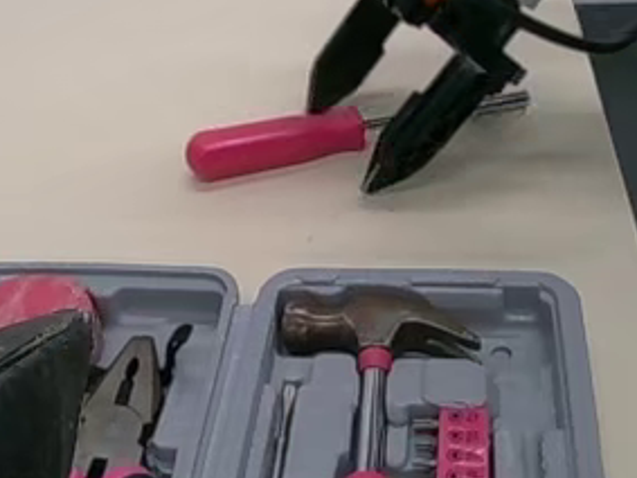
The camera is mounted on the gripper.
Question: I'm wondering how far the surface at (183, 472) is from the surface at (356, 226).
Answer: Roughly 14.9cm.

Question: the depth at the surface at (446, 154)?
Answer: Roughly 43.1cm.

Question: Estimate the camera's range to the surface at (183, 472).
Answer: Roughly 29.0cm.

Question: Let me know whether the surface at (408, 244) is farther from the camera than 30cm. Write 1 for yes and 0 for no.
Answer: 1

